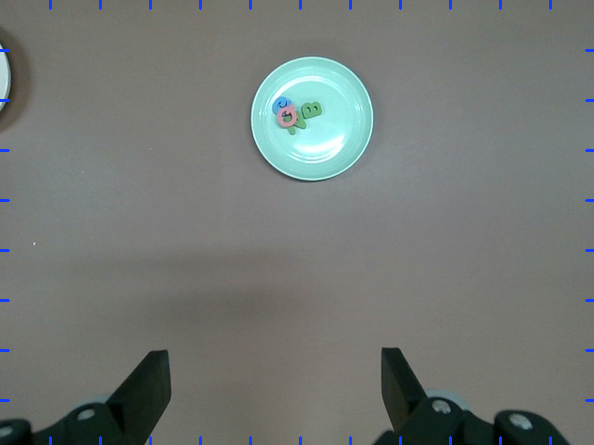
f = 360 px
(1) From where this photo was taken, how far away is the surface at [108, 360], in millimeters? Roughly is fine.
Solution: The estimated depth of the surface at [108, 360] from the camera is 631 mm.
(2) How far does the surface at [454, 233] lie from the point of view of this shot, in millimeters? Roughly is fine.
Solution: The surface at [454, 233] appears at a camera distance of 614 mm.
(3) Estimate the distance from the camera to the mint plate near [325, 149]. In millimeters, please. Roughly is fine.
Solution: The mint plate near [325, 149] lies at roughly 601 mm from the camera.
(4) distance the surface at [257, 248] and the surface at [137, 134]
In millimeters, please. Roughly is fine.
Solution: Taking depth into account, the surface at [257, 248] and the surface at [137, 134] are 281 mm apart.
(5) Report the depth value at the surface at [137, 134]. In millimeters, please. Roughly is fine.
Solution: The camera is separated from the surface at [137, 134] by 607 mm.
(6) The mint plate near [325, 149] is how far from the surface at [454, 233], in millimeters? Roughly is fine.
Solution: The mint plate near [325, 149] lies at a distance from the surface at [454, 233] of about 263 mm.
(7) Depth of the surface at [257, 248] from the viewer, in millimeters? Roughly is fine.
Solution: As far as I can tell, the surface at [257, 248] is 617 mm from the camera.
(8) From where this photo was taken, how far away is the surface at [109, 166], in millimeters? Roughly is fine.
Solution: Relative to the camera, the surface at [109, 166] sits at a depth of 610 mm.
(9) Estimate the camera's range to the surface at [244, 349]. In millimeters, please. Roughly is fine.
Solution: Seen from the camera, the surface at [244, 349] lies at a depth of 628 mm.
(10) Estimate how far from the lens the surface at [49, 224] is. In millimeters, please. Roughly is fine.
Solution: In this image, the depth of the surface at [49, 224] is roughly 616 mm.
